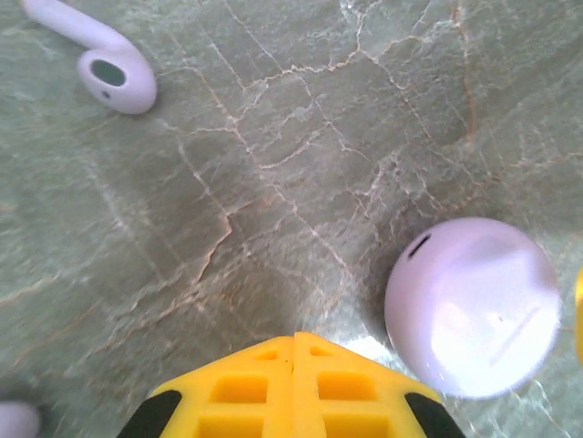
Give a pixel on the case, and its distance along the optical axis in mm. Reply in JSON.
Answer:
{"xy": [472, 306], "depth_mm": 89}

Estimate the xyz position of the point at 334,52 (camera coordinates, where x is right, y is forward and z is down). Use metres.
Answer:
(0.013, 0.095, -0.045)

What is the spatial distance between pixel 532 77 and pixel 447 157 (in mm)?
39

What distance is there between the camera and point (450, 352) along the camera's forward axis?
0.09m

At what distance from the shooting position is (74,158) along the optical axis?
8.3 cm

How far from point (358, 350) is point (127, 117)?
0.292 feet

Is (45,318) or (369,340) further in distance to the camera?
(369,340)

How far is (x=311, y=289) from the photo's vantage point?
0.10 metres

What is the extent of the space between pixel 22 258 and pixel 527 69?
0.15 metres

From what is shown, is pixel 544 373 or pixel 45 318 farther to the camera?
pixel 544 373

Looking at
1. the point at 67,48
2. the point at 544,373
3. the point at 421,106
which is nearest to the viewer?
the point at 67,48

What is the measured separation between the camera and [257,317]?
9.7 centimetres

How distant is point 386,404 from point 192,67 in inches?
3.30

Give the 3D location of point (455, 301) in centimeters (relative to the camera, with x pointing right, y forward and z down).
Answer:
(4.1, 8.8, 2.0)

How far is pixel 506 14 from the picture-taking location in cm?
10.7

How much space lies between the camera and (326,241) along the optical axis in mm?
100

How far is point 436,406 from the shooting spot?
6.0cm

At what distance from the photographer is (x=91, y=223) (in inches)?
3.36
